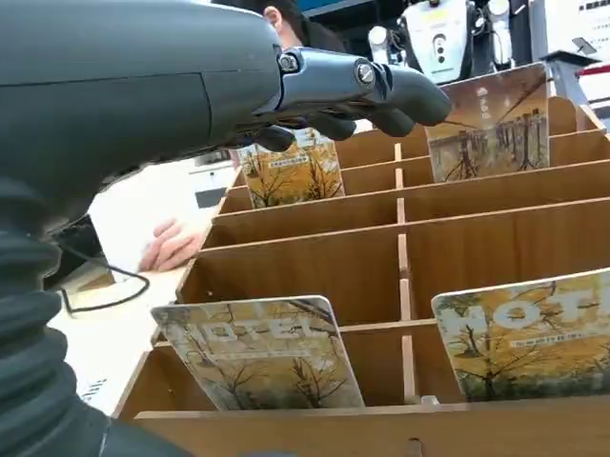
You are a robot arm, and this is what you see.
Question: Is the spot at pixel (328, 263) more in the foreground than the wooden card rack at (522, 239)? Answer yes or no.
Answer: no

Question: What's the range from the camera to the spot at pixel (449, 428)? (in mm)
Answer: 110 millimetres

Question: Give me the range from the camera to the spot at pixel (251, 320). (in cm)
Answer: 11.6 centimetres

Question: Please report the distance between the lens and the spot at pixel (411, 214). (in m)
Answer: 0.191 metres

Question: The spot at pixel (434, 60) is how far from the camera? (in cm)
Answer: 188.3 centimetres

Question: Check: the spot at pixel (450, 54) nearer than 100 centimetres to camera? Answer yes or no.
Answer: no

